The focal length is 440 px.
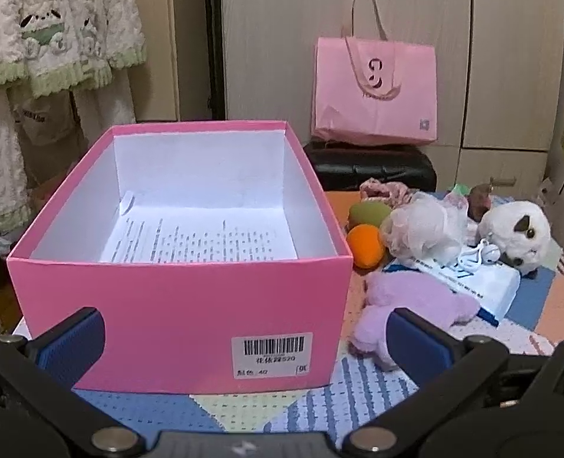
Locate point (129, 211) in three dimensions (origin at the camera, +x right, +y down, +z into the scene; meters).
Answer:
(-0.184, -0.020, 0.512)

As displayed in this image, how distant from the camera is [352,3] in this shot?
1.056m

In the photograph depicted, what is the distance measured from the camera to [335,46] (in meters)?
1.061

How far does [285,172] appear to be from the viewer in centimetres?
48.4

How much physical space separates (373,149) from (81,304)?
0.993 metres

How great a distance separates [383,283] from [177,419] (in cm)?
19.7

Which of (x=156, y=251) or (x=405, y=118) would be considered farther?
(x=405, y=118)

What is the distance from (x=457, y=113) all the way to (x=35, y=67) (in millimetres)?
1132

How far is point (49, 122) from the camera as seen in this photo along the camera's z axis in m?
1.272

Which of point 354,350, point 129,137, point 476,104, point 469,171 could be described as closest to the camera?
point 354,350

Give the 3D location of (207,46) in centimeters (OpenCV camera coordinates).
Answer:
(-24.3, -61.3, 137.3)

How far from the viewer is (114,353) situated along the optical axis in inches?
10.15

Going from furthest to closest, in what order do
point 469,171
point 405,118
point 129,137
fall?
point 469,171
point 405,118
point 129,137

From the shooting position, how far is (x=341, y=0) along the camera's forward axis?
41.46 inches

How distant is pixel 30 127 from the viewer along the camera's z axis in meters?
1.270

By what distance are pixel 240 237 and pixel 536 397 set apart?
1.355 feet

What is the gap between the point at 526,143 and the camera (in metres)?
1.242

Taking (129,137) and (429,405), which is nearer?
(429,405)

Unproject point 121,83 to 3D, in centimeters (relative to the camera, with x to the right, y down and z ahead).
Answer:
(-47.7, -43.7, 120.6)

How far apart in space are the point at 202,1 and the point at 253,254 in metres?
1.184

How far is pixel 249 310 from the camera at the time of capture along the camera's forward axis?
24.6 centimetres

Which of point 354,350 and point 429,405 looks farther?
point 354,350

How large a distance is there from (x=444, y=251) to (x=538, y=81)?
1.090 m
